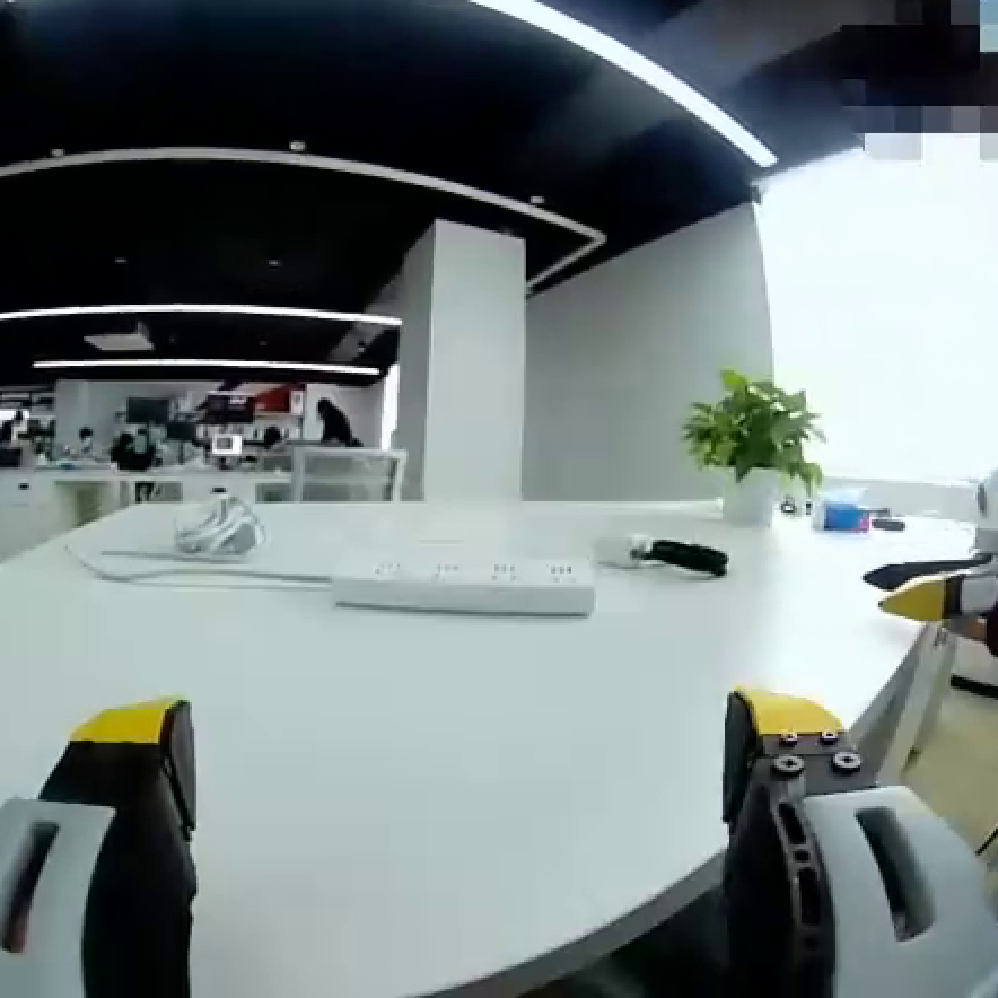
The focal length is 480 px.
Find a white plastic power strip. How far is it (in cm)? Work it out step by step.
Pixel: (520, 585)
Edges: (333, 588), (594, 588)
Apparent span = 594 - 333 = 261 px
Physical span ~ 20.0 cm
Distance = focal length * physical span / apparent span = 480 * 20.0 / 261 = 36.8 cm
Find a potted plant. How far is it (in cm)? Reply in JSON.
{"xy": [755, 432], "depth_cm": 92.1}
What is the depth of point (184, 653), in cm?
23.4
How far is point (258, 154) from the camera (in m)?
2.233
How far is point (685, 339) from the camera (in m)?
2.632
